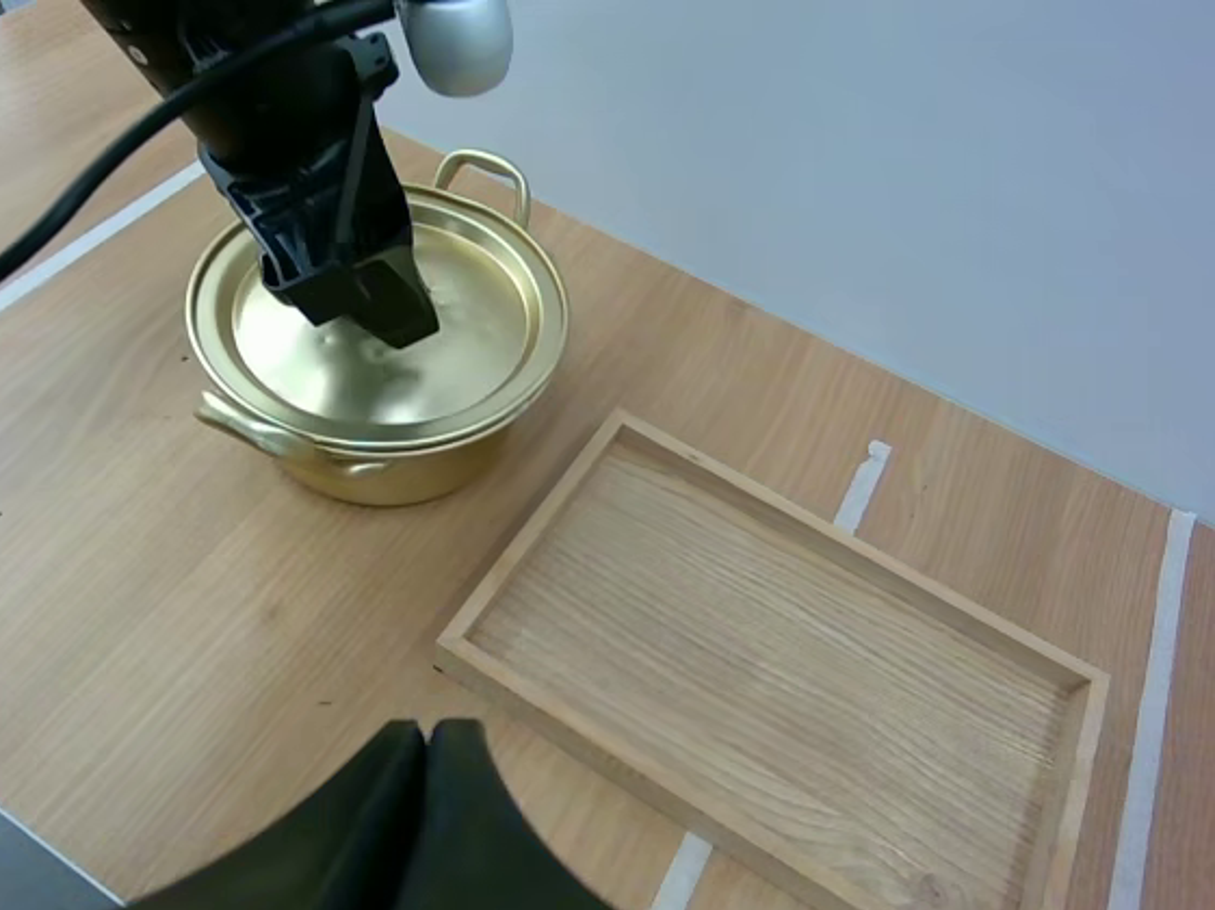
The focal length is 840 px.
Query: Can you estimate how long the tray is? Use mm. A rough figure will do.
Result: 259 millimeters
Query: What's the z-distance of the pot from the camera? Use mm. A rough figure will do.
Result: 369 millimeters
